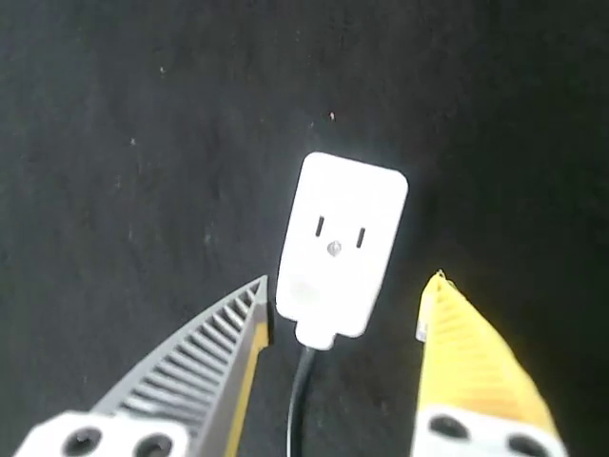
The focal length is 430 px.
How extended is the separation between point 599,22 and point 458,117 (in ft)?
0.164

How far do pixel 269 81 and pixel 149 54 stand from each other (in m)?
0.045

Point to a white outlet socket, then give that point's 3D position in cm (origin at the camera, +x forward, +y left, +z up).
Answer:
[342,244], at (12.5, -1.4, -0.6)

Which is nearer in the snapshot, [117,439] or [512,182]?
[117,439]

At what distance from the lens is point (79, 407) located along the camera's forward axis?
0.165 meters

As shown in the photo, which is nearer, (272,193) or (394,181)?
(394,181)

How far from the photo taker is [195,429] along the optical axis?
76 mm

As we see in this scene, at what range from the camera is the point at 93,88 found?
0.520ft

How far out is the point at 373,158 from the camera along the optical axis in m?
0.143

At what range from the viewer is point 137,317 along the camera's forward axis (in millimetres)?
160

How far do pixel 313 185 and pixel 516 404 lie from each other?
0.072 m

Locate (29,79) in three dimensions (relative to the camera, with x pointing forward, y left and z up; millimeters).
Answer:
(163, 99, 54)

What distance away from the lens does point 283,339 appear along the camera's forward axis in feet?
0.494

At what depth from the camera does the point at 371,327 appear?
0.145 metres

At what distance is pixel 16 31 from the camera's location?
0.163 m

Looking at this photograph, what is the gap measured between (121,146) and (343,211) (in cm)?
8.8

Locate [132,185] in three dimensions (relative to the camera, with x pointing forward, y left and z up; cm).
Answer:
(15.8, 5.9, 1.4)
